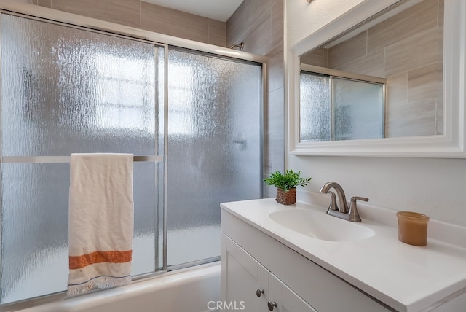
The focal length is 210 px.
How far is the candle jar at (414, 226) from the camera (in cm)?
62.9
